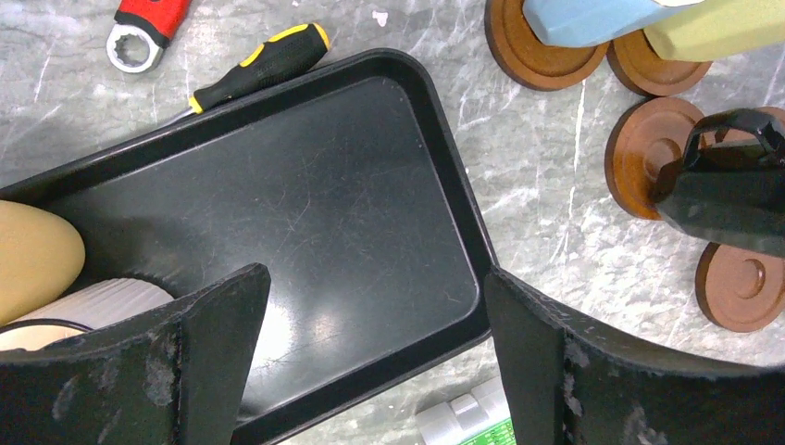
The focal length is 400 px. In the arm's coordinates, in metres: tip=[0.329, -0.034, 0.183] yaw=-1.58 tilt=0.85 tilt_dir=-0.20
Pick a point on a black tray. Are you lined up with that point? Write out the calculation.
Black tray: pixel (306, 183)
Going straight down, the gripper lands at: (339, 233)
Gap right in the picture ≈ -0.024 m
Gap up in the picture ≈ 0.039 m
Picture right, in the arm's axes = (cos(yaw), sin(yaw)) = (cos(-1.58), sin(-1.58)) = (-0.009, -1.000)
Picture up, in the arm's axes = (-sin(yaw), cos(yaw)) = (1.000, -0.009)
Move = gap right × picture right + gap up × picture up = -0.024 × (-0.009, -1.000) + 0.039 × (1.000, -0.009) = (0.039, 0.024) m
Goal = tip + move = (0.329, -0.034) + (0.039, 0.024) = (0.368, -0.010) m
Distance to move = √(0.039² + 0.024²) = 0.046 m
Lined up (within 0.02 m)? 0.046 ≥ 0.02, so no
